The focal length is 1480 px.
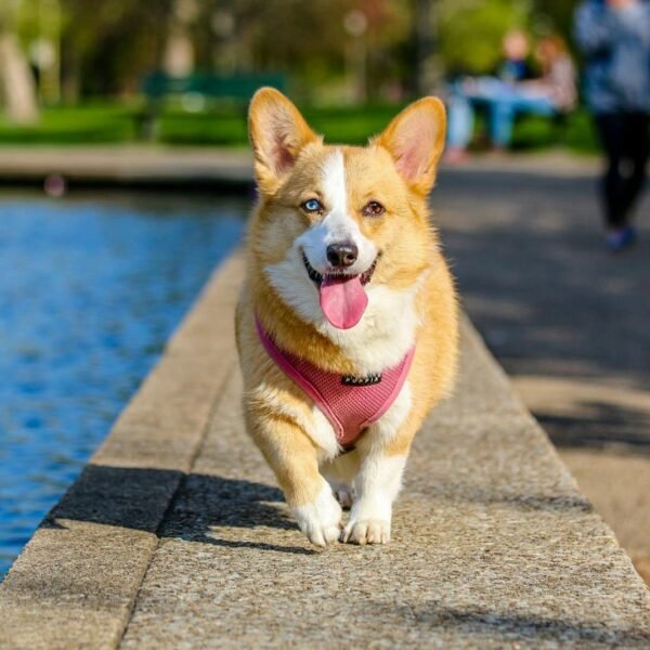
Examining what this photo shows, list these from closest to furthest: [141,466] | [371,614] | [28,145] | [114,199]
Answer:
[371,614] < [141,466] < [114,199] < [28,145]

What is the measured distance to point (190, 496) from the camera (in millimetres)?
4992

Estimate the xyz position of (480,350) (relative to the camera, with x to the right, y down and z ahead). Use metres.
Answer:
(0.83, 0.14, 7.83)

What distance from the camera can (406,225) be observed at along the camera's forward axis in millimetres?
4457

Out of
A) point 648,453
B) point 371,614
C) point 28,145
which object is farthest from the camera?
point 28,145

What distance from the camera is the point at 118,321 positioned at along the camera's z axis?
10125 mm

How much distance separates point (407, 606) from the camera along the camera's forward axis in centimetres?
380

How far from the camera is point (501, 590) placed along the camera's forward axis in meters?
3.96

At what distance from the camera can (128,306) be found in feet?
35.2

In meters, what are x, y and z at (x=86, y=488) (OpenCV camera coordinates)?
(-0.81, 0.55, 5.02)

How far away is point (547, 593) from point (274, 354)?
1084 millimetres

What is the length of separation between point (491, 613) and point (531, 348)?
208 inches

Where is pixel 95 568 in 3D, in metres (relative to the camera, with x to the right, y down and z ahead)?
(-0.64, 0.68, 4.10)

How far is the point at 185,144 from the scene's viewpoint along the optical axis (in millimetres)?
27891

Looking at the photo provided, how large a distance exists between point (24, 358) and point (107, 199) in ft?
32.6

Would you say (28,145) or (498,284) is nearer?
(498,284)

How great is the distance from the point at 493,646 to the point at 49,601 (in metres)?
1.15

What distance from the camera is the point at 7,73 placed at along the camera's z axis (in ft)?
136

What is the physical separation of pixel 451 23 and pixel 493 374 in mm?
72018

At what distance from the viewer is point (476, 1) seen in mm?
69562

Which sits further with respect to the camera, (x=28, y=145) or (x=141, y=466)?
(x=28, y=145)

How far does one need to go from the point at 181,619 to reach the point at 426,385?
1.32m

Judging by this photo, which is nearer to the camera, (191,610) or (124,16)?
(191,610)
